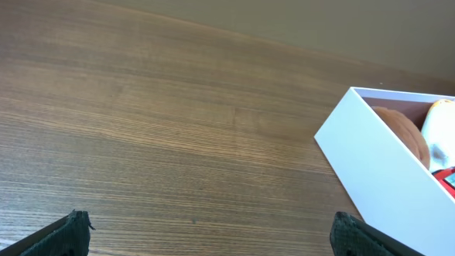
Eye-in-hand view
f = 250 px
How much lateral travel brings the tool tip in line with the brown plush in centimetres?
Right by 20.9 cm.

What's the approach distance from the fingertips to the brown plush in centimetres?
Approx. 17.8 cm.

